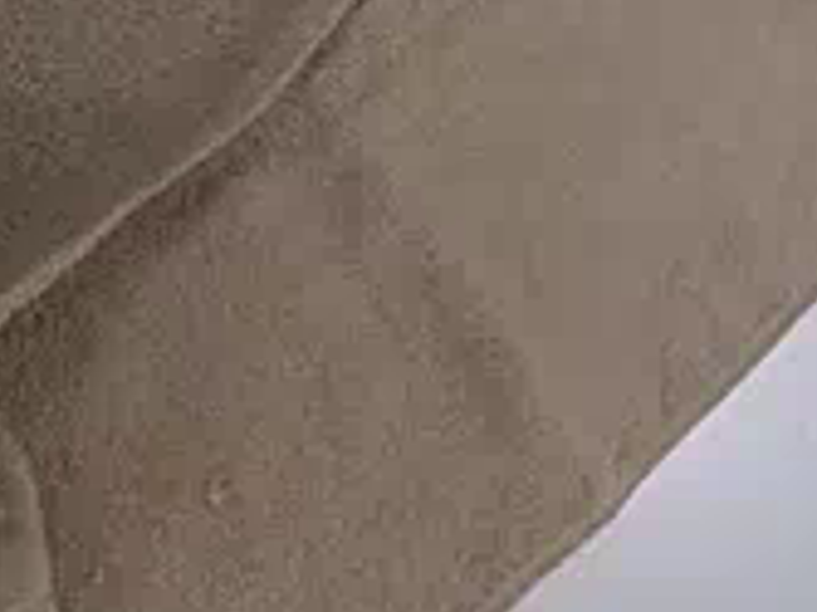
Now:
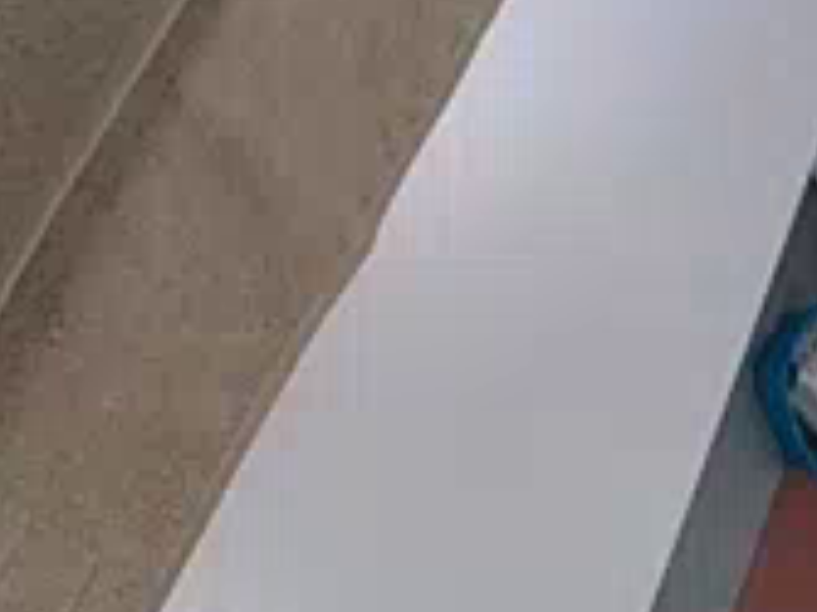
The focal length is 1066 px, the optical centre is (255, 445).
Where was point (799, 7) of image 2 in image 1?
out of view
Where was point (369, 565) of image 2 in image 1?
out of view
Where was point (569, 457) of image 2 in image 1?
out of view
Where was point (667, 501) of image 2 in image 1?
out of view
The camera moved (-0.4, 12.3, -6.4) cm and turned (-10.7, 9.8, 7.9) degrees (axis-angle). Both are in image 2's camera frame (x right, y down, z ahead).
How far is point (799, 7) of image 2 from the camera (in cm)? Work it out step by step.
In image 1: out of view, so can't triangulate
Depth ~ 58.2 cm
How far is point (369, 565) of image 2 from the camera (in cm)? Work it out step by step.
In image 1: out of view, so can't triangulate
Depth ~ 43.7 cm
